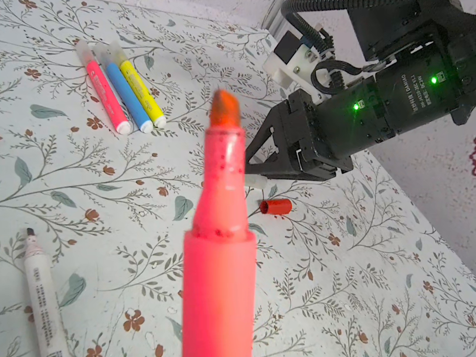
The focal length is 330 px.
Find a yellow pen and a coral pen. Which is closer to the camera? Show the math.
Yellow pen: at (127, 68), depth ~ 40.4 cm
Coral pen: at (219, 293), depth ~ 6.3 cm
Comparison: 6.3 < 40.4
Closer: coral pen
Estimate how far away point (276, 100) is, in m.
0.57
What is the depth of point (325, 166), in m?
0.33
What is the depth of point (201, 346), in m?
0.06
